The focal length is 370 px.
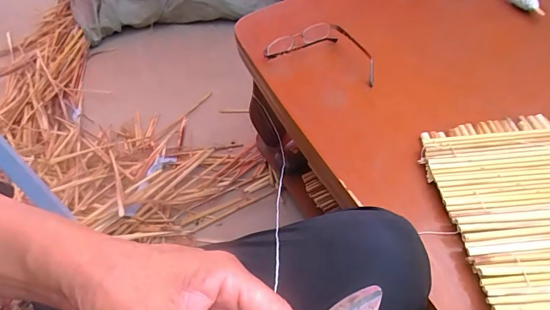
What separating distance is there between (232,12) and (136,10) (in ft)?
1.058

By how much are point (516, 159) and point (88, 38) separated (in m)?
1.351

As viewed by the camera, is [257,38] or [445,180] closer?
[445,180]

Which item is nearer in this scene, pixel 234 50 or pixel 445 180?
pixel 445 180

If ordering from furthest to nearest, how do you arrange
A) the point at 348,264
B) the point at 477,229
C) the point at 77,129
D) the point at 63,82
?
the point at 63,82 → the point at 77,129 → the point at 477,229 → the point at 348,264

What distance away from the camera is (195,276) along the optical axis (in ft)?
0.675

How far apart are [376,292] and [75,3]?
144.5cm

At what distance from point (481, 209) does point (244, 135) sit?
32.46 inches

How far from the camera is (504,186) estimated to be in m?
0.396

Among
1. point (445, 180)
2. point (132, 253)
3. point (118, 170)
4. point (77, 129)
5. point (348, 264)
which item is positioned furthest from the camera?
point (77, 129)

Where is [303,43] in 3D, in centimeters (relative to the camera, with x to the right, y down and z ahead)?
(4.7, -18.6, 61.4)

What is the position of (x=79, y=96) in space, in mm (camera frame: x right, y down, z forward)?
(-613, -185, 1179)

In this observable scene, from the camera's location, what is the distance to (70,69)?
119.9 cm

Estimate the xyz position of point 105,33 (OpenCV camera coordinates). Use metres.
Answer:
(-0.624, -0.447, 1.382)

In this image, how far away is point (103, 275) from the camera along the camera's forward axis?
0.194 meters

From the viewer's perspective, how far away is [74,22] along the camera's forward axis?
1331 mm

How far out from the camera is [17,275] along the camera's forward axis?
219 millimetres

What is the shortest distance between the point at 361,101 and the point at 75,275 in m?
0.429

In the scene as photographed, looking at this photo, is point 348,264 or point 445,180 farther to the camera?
point 445,180

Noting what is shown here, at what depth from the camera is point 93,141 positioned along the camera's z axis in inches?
38.82

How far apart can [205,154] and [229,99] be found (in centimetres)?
37.0

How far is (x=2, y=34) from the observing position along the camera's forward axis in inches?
63.97

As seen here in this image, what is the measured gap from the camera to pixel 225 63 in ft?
4.154
